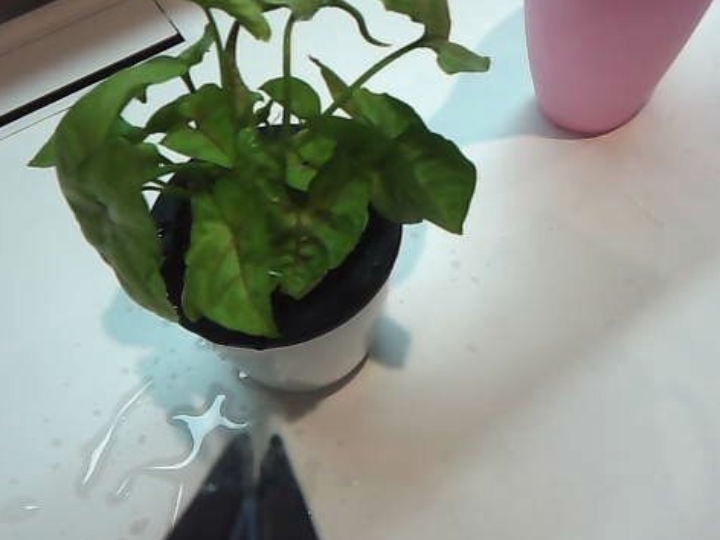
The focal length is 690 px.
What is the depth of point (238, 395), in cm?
43.4
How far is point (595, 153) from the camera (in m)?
0.52
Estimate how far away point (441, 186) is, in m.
0.27
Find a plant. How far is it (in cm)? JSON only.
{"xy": [279, 192], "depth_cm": 27.1}
